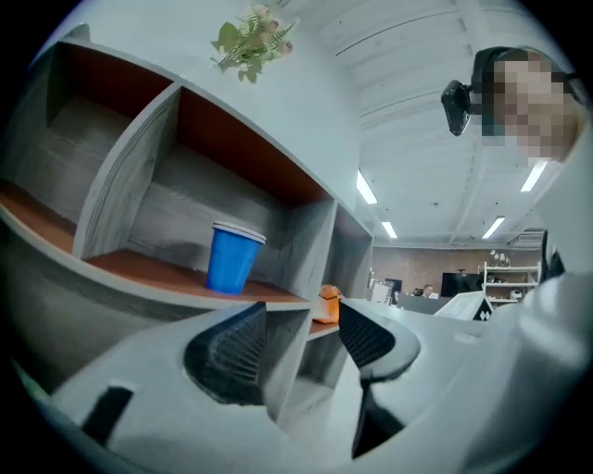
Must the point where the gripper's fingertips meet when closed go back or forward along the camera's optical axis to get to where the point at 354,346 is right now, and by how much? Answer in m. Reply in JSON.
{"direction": "back", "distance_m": 0.040}

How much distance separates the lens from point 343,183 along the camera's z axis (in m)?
0.572

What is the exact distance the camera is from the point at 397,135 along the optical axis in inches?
53.55

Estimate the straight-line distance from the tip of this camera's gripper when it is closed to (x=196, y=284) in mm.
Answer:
140

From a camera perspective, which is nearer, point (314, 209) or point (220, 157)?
point (220, 157)

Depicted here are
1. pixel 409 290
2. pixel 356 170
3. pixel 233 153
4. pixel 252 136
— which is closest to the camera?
pixel 252 136

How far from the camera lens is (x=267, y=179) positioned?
0.262 m

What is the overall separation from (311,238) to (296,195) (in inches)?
3.94

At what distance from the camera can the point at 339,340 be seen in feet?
1.311

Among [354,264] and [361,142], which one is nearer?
[354,264]

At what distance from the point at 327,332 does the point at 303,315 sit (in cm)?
9.7

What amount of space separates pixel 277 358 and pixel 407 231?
480.0 centimetres

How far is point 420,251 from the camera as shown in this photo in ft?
12.316

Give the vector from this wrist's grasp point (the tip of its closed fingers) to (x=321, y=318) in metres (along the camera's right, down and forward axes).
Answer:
(0.046, 0.142, 0.193)

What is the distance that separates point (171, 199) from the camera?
0.606 feet

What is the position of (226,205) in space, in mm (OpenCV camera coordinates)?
(-143, -61, 254)

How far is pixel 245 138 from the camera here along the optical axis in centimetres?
16.7

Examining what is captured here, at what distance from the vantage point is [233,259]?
0.510 ft

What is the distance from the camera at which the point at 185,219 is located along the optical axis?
0.666 ft

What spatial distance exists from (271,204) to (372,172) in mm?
2486

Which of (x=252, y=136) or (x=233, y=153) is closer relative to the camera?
(x=252, y=136)

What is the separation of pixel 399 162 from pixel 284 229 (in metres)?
2.383

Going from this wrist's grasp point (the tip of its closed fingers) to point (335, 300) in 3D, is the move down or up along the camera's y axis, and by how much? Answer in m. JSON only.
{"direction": "down", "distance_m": 0.111}

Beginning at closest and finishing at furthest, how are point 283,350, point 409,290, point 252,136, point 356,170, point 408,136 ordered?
point 252,136, point 283,350, point 356,170, point 408,136, point 409,290

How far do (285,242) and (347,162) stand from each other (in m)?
0.536

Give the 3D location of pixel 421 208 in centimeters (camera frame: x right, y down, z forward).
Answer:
(270.9, -60.9, 250.3)

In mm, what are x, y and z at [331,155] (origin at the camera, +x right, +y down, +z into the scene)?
(129, -323, 510)
